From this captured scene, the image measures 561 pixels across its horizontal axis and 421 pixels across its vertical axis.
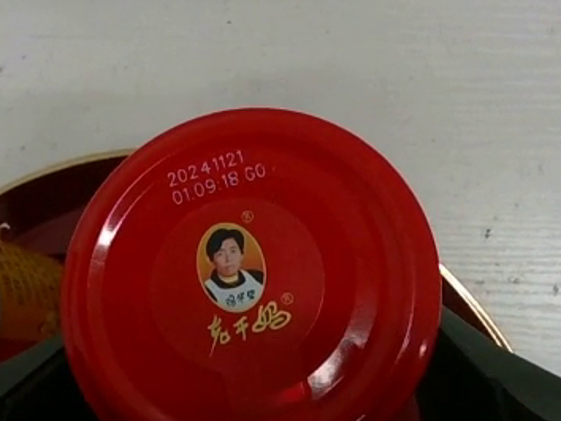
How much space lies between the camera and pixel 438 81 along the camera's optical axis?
0.835ft

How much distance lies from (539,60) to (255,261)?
0.193 meters

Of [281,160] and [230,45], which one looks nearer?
[281,160]

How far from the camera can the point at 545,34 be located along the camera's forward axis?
250 millimetres

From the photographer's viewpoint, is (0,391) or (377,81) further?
(377,81)

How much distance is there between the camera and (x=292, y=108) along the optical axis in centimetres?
26.5

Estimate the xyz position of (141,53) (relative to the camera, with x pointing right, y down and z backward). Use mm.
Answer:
(-63, -72, -287)

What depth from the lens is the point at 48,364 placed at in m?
0.104

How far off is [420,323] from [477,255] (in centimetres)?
14.6

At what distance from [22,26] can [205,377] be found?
263 millimetres

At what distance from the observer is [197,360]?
0.322 feet

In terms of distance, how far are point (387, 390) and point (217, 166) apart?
1.83 inches

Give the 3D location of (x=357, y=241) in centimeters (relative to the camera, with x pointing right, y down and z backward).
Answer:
(1.3, 0.5, -10.1)

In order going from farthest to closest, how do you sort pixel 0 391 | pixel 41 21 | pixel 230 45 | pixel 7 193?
pixel 41 21, pixel 230 45, pixel 7 193, pixel 0 391

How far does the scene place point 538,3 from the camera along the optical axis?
0.832 feet

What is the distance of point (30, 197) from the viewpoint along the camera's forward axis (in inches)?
10.15

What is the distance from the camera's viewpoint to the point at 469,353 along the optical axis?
102 millimetres

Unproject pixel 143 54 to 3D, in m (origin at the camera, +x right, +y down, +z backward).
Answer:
(-0.062, -0.071, -0.287)

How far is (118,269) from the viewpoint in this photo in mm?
105

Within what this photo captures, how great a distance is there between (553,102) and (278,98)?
0.364ft

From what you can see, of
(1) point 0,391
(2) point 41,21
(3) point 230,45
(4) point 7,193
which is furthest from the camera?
(2) point 41,21

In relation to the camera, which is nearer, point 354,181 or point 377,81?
point 354,181

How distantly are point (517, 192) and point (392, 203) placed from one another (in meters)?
0.152
